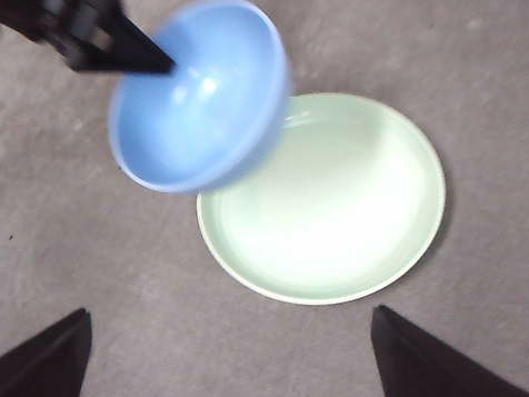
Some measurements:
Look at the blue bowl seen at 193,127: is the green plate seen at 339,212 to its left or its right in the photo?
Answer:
right
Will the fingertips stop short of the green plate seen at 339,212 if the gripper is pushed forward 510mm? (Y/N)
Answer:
N
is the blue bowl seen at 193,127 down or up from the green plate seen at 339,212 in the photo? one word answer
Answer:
up
